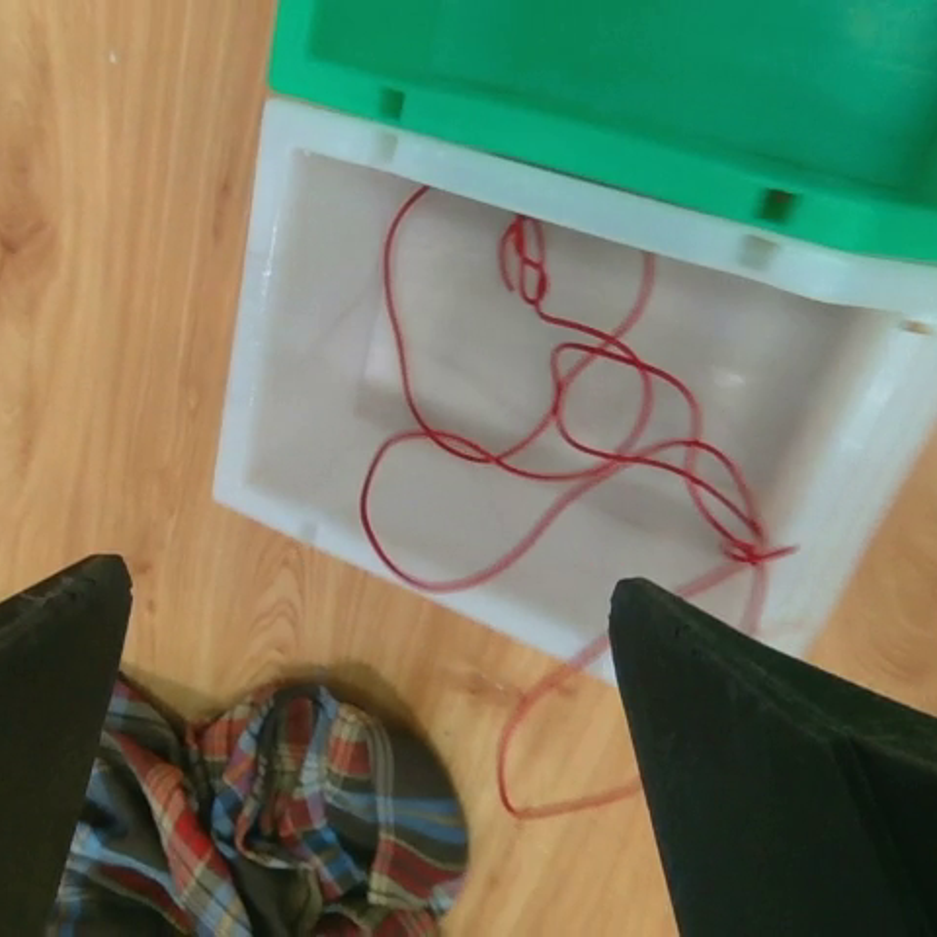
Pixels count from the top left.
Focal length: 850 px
Prompt: On screen, relative to the white bin located at <818, 340>, is the plaid shirt located at <272, 824> up or down?
Response: down

Prompt: Seen from the wrist camera, is moving the plaid shirt located at <272, 824> toward the white bin located at <818, 340> a move to the right or to the left?
Response: right

Prompt: Would you say the plaid shirt located at <272, 824> is farther from the viewer than the white bin located at <818, 340>, or closer to the viewer?
Response: farther

